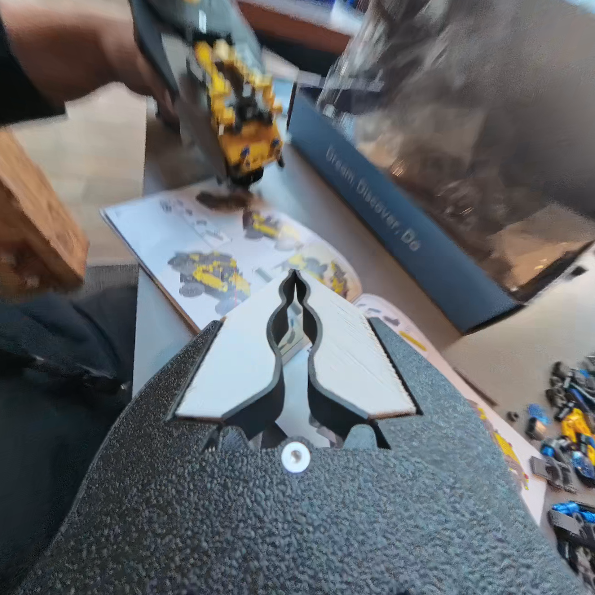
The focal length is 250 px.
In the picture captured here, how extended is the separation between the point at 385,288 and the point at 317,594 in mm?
218

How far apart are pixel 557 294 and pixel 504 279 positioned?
168mm

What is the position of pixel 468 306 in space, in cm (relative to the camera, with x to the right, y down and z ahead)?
(14.4, 0.7, 21.1)

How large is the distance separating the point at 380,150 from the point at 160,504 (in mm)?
290

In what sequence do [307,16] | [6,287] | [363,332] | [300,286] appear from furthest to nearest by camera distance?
[6,287] → [307,16] → [300,286] → [363,332]

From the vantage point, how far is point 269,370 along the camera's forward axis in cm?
7.5

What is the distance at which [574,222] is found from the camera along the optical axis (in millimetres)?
226

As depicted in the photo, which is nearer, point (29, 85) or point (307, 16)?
point (29, 85)

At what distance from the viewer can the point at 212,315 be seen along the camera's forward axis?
177 mm

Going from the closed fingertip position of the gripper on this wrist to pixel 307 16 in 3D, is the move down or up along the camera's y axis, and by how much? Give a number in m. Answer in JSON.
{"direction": "up", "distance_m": 0.432}

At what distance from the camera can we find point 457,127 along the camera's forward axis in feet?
0.821

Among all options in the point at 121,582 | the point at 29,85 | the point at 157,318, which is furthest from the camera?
the point at 29,85

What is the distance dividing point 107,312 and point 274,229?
224mm

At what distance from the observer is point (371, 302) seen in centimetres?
20.5

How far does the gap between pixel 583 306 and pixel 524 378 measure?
16.9 centimetres

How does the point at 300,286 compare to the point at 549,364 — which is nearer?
the point at 300,286

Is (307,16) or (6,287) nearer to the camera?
(307,16)

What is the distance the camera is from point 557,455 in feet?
0.594

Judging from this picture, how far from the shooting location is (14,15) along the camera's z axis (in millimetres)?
197

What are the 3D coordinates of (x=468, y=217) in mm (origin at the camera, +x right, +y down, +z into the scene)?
(164, -77, 239)

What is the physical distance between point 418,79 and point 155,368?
0.335m

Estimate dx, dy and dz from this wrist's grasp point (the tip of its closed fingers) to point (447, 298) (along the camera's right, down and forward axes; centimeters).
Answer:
(13.5, 1.5, 7.1)

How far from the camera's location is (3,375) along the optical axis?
12.7 cm

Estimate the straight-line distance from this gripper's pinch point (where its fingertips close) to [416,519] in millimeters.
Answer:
123

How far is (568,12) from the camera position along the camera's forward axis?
0.536 ft

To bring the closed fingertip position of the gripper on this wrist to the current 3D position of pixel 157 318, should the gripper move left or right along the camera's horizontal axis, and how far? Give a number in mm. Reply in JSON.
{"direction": "left", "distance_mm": 94}

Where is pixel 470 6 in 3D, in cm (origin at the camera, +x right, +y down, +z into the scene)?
(14.0, -23.4, 20.1)
